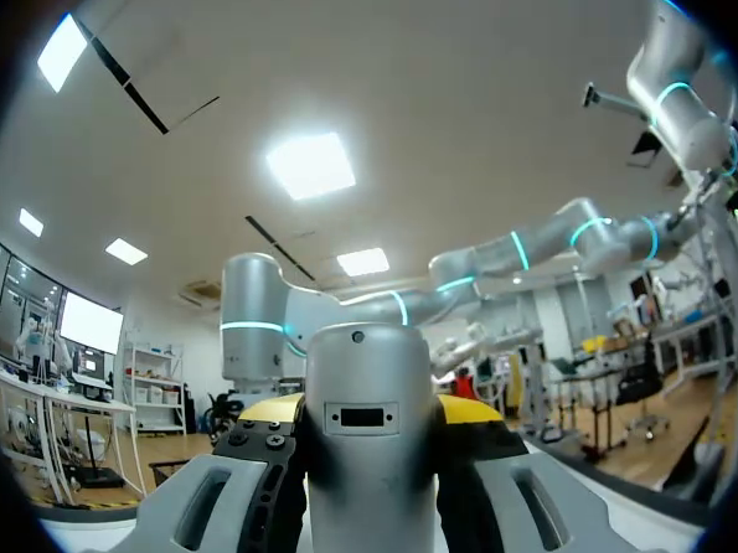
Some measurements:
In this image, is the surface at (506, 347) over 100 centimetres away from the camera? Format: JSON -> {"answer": true}
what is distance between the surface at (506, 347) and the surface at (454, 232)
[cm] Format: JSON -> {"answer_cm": 169.2}
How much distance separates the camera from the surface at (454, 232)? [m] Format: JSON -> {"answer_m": 3.097}
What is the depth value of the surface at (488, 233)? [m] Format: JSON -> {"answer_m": 3.126}
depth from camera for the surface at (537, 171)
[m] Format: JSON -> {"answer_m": 2.100}
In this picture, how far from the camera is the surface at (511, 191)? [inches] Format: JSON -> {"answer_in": 94.4}
